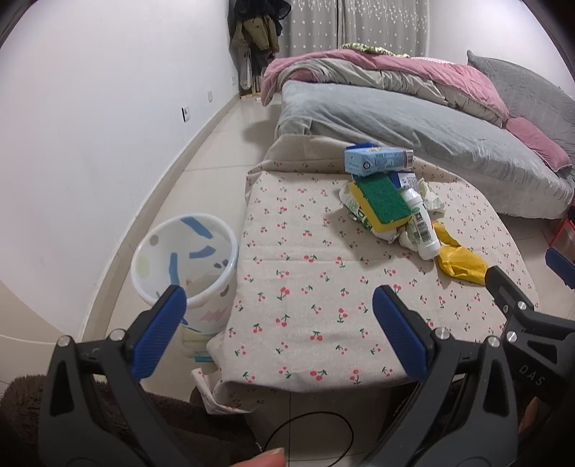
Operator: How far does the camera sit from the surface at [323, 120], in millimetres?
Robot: The surface at [323, 120] sits about 396 millimetres away.
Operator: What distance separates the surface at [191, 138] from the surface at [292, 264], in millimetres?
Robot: That's roughly 1241 millimetres.
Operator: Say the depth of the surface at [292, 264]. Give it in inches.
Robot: Around 11.5 inches.
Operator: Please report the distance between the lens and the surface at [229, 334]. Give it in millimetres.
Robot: That's 226 millimetres.
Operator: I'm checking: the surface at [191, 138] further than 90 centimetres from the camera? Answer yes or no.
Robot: Yes
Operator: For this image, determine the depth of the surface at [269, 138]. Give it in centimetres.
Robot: I'd say 134.9 centimetres.
